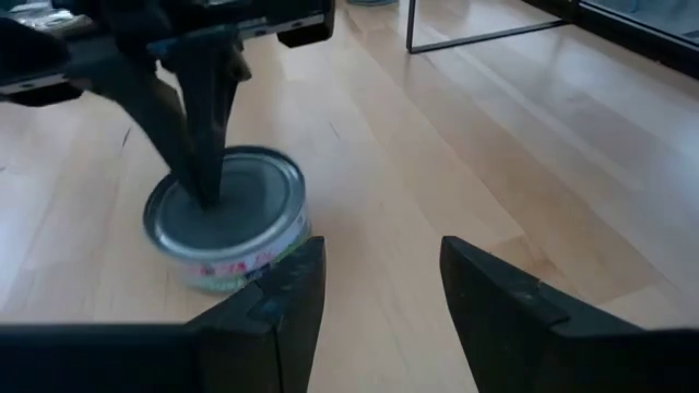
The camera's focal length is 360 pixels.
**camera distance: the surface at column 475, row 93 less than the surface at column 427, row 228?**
No

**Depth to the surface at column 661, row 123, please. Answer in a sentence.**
As far as I can tell, the surface at column 661, row 123 is 26.7 cm from the camera.

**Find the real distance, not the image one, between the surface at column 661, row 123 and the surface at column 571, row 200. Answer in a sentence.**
Going straight from the surface at column 661, row 123 to the surface at column 571, row 200 covers 12.4 cm.

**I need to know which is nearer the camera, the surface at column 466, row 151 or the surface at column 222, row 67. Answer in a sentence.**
Between the surface at column 466, row 151 and the surface at column 222, row 67, the one that comes first in depth is the surface at column 222, row 67.

